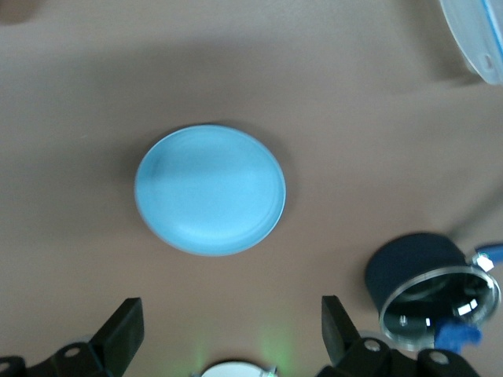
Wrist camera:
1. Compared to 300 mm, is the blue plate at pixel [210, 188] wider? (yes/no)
No.
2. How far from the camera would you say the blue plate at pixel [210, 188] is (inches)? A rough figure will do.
17 in.
